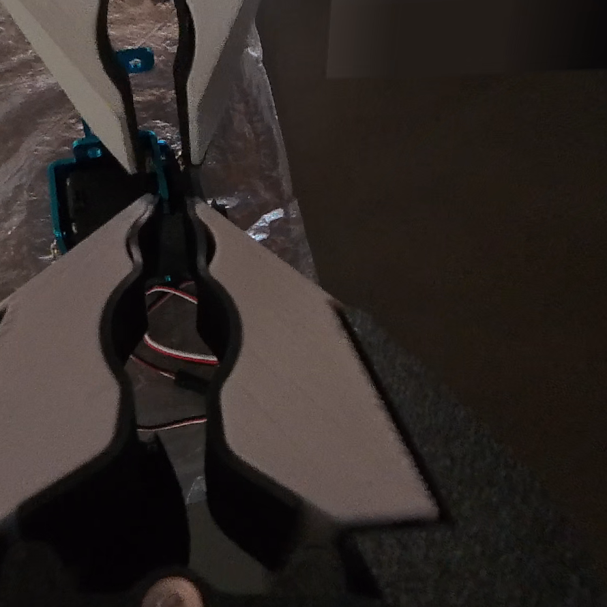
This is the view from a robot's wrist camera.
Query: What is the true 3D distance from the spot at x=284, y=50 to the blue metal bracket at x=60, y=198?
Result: around 0.147 m
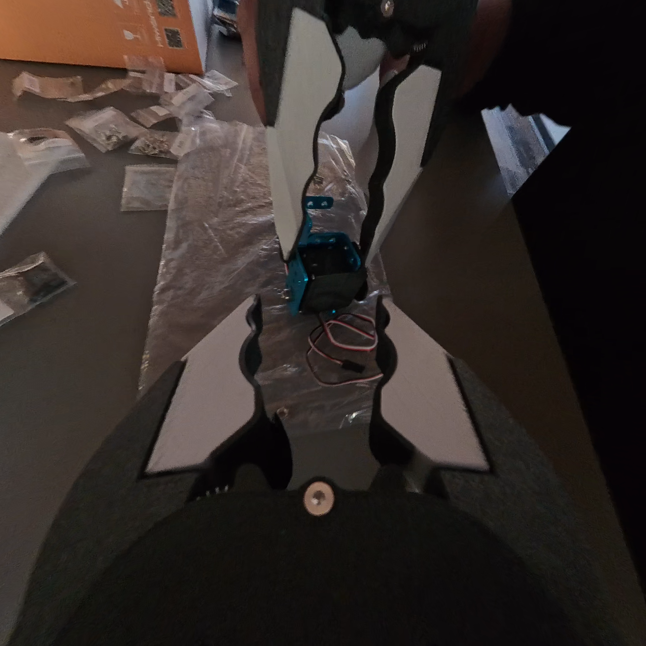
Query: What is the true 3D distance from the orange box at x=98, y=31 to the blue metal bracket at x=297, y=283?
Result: around 0.371 m
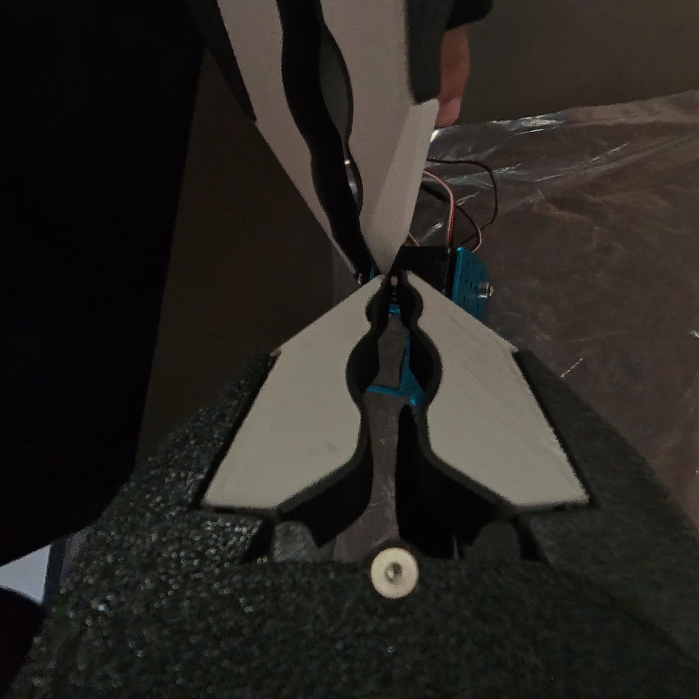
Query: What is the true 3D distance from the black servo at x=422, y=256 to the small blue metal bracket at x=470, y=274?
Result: around 0.023 m
